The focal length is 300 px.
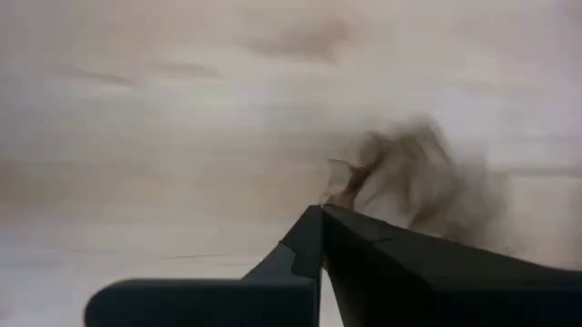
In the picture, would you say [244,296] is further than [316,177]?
No

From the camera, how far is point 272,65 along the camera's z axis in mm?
140

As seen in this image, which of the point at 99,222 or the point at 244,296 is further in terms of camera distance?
the point at 99,222

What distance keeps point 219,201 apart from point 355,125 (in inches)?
3.06

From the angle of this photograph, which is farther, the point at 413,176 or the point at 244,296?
the point at 413,176

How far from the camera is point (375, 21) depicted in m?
0.136

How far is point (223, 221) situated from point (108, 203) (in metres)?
0.060

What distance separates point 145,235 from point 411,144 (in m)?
0.144

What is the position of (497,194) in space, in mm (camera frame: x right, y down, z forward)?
(103, 15, 148)

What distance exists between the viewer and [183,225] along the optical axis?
6.04 inches

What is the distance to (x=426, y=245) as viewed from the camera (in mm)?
64

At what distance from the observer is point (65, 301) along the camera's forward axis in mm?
161

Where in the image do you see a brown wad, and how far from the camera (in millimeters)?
[410, 177], 147 millimeters

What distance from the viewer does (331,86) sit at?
141 mm

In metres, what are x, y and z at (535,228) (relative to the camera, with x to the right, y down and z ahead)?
(0.124, 0.032, 0.150)

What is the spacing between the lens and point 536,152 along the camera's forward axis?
14.4 centimetres

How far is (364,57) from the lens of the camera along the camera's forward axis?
13.9cm

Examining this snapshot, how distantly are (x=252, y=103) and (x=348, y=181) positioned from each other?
0.201 feet
